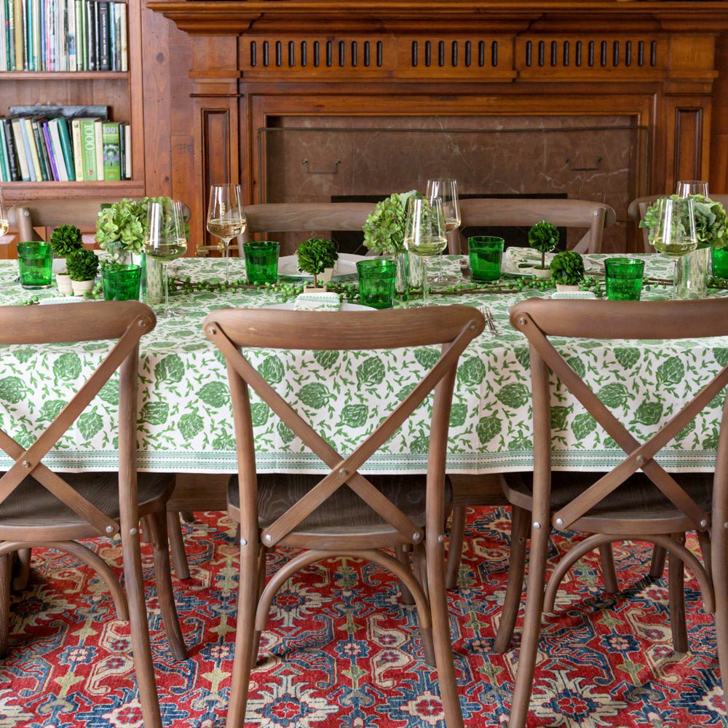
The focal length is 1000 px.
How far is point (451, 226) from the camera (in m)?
2.301
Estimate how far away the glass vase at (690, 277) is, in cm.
219.1
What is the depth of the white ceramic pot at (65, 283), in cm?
225.6
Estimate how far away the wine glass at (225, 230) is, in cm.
232.6
